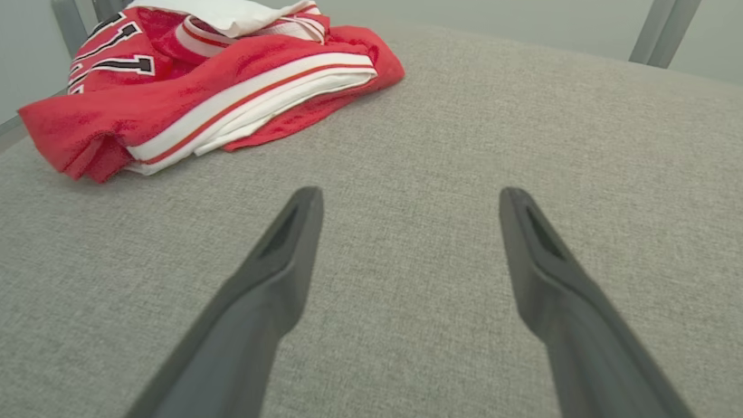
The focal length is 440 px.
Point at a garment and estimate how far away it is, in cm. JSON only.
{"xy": [188, 85], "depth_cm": 25.1}
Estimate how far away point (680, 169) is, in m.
0.281
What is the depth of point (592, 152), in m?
0.287
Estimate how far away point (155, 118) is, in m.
0.232
